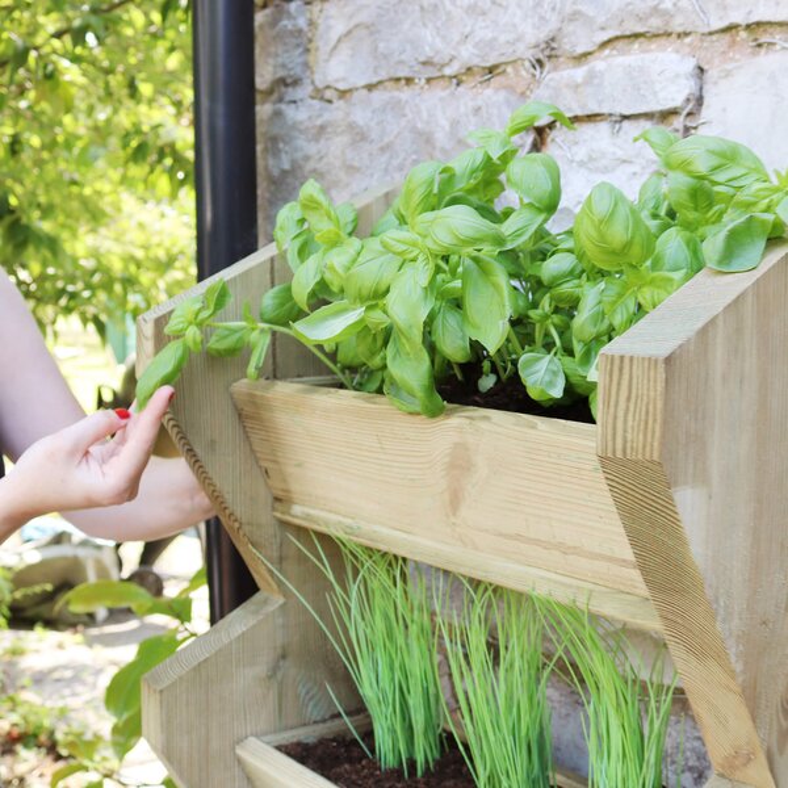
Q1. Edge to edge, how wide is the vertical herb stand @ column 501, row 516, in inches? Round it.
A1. Roughly 19 in.

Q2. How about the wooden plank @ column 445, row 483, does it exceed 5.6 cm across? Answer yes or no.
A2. yes

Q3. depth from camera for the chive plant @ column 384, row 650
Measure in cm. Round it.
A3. Close to 153 cm.

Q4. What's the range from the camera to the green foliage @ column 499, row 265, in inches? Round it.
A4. 48 in or so.

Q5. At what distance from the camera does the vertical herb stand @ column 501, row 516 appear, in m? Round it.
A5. The depth is 1.25 m.

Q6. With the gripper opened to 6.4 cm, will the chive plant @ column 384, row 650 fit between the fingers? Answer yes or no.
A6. no

